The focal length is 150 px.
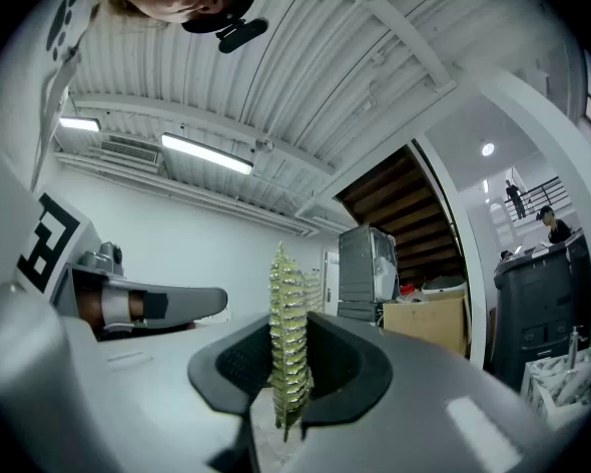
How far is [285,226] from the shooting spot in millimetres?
3153

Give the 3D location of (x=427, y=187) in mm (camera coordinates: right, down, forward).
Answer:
(1678, -622, 1521)

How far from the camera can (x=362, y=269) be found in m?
1.47

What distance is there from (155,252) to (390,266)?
3.31 meters

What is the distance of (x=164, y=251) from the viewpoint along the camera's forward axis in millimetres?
2005

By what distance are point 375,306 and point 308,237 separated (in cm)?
240.8

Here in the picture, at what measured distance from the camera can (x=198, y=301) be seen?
10.2cm

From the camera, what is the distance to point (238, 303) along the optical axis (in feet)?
7.71

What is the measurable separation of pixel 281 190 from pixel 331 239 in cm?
188.7

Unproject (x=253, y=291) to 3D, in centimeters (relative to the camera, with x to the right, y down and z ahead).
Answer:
(-73.7, 96.9, 254.2)

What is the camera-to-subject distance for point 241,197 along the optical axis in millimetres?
2848

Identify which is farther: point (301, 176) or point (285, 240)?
point (285, 240)

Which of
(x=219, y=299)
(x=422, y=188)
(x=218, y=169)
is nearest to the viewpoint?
(x=219, y=299)

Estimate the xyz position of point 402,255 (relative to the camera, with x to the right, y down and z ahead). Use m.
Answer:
(1.828, 0.317, 2.273)

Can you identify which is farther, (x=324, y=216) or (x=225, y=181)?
(x=324, y=216)

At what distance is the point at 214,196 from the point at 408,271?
367.6 cm

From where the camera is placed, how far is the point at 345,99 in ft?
3.79

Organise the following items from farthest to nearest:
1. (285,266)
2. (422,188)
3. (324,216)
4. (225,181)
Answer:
(324,216), (225,181), (422,188), (285,266)

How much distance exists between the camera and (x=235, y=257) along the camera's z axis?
256.8 cm

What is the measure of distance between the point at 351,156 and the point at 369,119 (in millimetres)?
527

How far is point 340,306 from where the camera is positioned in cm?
158.3

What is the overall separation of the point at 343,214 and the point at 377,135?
1459mm

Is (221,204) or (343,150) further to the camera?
(221,204)
